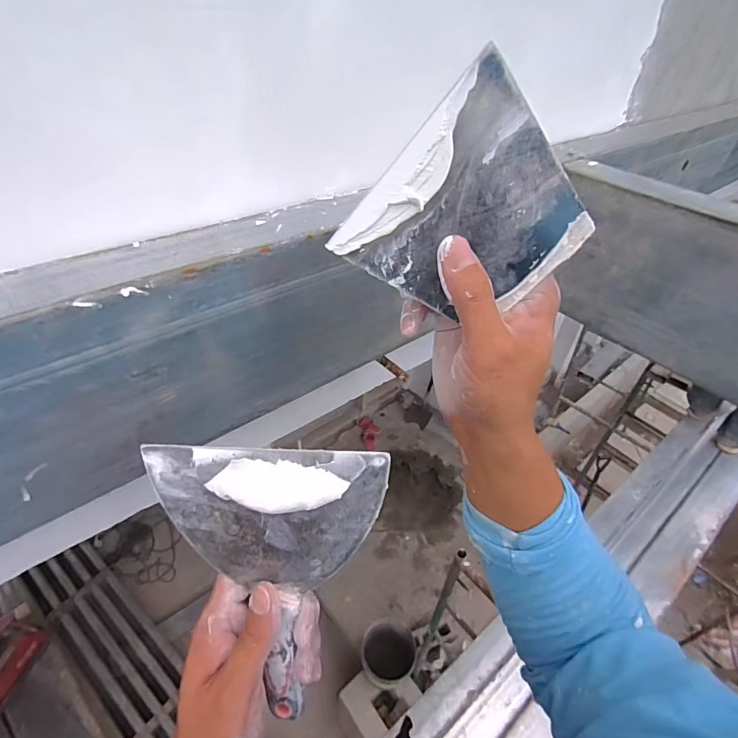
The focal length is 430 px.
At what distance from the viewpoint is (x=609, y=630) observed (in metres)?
0.311

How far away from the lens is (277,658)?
0.920 ft

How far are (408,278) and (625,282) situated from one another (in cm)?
31.4

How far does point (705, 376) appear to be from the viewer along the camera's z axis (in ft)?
1.350

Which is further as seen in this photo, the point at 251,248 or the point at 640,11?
the point at 640,11

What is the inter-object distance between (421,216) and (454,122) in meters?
0.042

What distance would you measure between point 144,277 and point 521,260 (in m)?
0.205

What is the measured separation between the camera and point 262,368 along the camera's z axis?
33.2 centimetres

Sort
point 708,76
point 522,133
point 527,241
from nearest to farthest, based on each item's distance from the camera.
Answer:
point 522,133
point 527,241
point 708,76

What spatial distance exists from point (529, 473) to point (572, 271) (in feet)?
0.946

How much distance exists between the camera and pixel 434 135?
0.195 metres

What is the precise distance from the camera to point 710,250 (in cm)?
36.6

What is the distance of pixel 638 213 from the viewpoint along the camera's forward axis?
1.296ft

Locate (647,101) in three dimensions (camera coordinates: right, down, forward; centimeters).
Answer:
(39.5, -38.1, 60.9)

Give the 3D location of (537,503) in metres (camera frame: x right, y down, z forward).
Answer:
(0.110, 0.087, 0.278)

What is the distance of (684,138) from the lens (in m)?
0.613

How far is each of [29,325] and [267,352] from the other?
0.480 ft

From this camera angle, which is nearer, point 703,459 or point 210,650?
point 210,650

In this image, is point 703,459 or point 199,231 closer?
point 199,231

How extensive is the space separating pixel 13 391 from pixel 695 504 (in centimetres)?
242.6

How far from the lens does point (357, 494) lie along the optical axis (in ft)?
0.819

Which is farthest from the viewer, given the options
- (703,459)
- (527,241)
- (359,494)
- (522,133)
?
(703,459)

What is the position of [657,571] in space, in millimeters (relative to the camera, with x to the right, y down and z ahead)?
(1093, 769, 1624)
